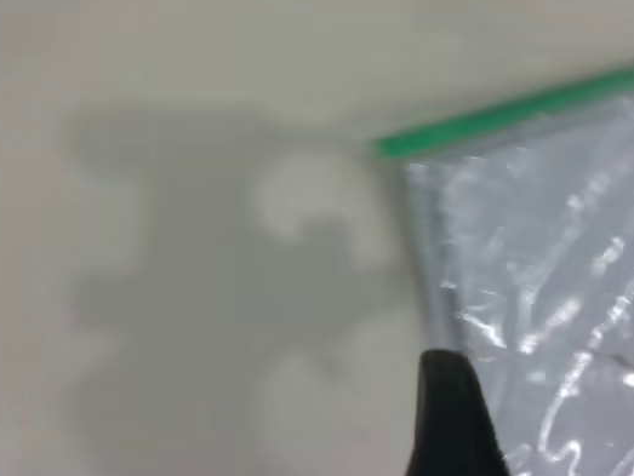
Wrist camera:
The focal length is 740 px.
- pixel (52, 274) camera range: 33.3 centimetres
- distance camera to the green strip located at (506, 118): 35.3 centimetres
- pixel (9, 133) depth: 32.7 centimetres
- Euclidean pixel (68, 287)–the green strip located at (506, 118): 21.7 centimetres
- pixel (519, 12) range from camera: 34.8 centimetres
